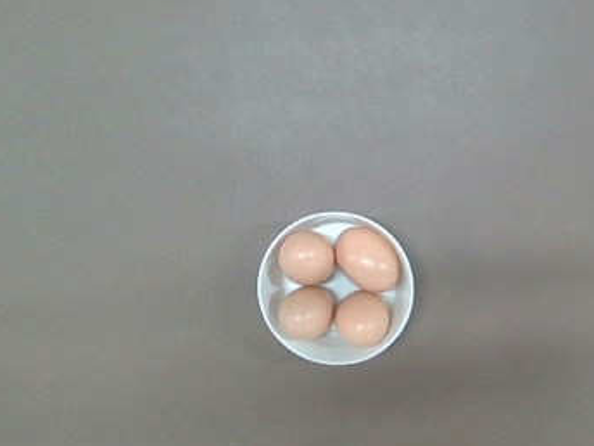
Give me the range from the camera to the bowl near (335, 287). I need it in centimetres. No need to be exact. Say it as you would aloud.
fifty-four centimetres
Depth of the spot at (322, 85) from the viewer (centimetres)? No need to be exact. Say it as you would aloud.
fifty-four centimetres
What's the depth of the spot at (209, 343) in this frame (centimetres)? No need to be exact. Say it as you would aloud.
fifty-eight centimetres
